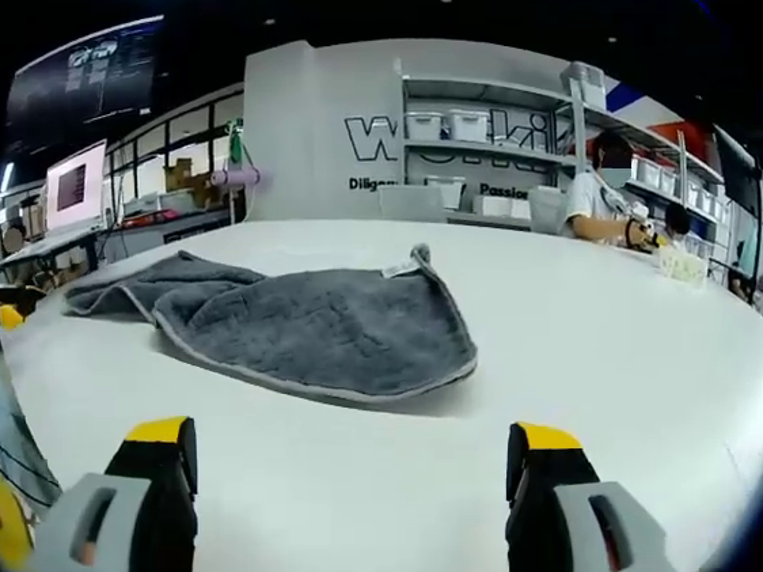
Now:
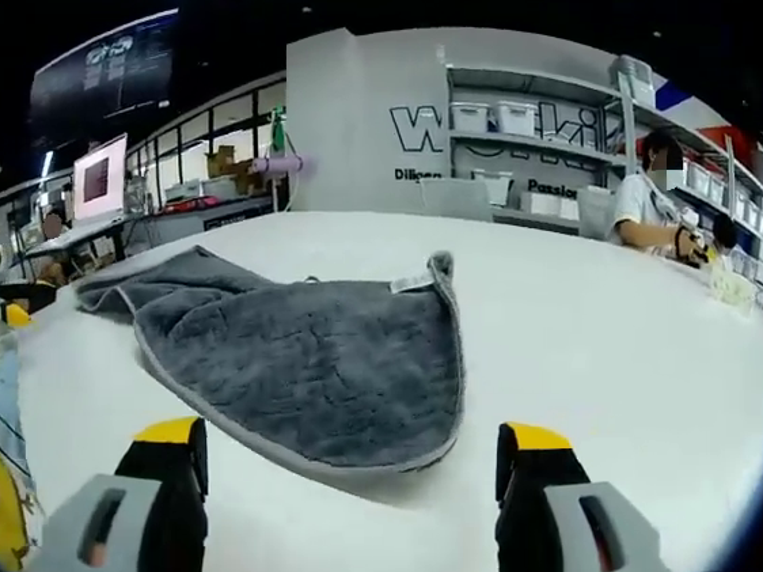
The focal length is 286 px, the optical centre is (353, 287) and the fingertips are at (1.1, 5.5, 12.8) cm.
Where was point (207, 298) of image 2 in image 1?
[220, 289]
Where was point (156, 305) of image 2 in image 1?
[174, 295]
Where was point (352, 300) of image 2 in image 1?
[356, 283]
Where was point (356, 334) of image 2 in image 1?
[367, 308]
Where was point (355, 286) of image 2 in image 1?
[352, 273]
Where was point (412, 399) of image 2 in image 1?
[429, 348]
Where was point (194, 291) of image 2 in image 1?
[204, 284]
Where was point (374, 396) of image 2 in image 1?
[399, 348]
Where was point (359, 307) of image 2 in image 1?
[363, 288]
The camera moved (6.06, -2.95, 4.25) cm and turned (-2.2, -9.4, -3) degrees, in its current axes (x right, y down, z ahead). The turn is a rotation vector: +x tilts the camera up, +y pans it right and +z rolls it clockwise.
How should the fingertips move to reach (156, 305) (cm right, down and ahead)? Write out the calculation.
Same point in image 1: (174, 295)
Lens distortion: too large to triangulate
Depth by eye: about 25.8 cm
Right of the camera: about -21.5 cm
Down from the camera: about 1.9 cm
Offset = (right, down, depth) - fingertips = (-21.5, 1.9, 25.8) - (1.1, 5.5, 12.8) = (-22.6, -3.6, 13.0) cm
Between the fingers? no
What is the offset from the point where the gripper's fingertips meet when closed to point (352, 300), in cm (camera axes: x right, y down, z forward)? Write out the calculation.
Same point in image 1: (356, 283)
Lens distortion: small
Corrected for the turn = (356, 283) rotated by (2.2, 9.4, 3) degrees = (404, 273)
Parallax in x = 404 - 352 = 52 px
Pixels from centre = 404 - 353 = 51 px
Depth = (focal length * move right - pixels from centre * move ahead) / parallax = (286 * 6.06 - 51 * 4.25) / 52 = (1733.16 - 216.75) / 52 = 1516.41 / 52 = 29.2 cm
Right of the camera = (x - centre x) * depth / focal length = (352 - 353) * 29.2 / 286 = -0.1 cm
Down from the camera = (y - centre y) * depth / focal length = (300 - 287) * 29.2 / 286 = 1.3 cm
Offset = (right, down, depth) - fingertips = (-0.1, 1.3, 29.2) - (1.1, 5.5, 12.8) = (-1.2, -4.2, 16.4) cm
Between the fingers? no
